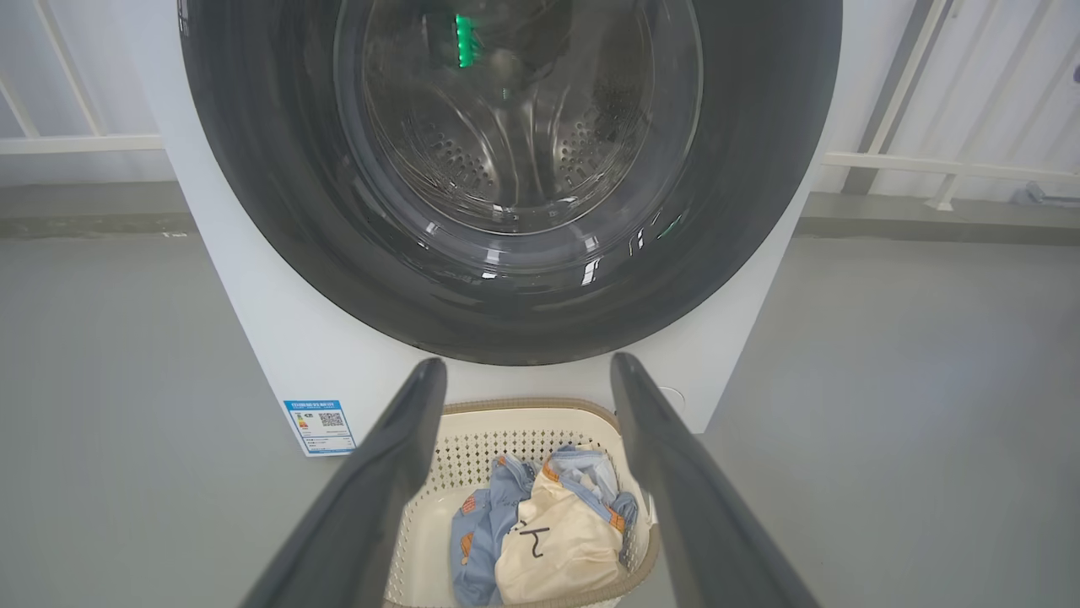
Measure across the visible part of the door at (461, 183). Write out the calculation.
Physical size ≈ 45.2 cm
Opposite edges: (229, 183), (798, 183)
Apparent size = 798 − 229 = 569 px
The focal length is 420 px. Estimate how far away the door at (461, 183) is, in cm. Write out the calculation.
Depth = focal length × physical size ÷ apparent size = 420 × 45.2 ÷ 569 = 33.4 cm
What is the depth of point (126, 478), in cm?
52.1
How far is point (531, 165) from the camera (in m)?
0.410
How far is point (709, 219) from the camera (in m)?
0.374
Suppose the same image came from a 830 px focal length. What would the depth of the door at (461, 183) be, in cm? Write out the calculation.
Depth = focal length × physical size ÷ apparent size = 830 × 45.2 ÷ 569 = 65.9 cm
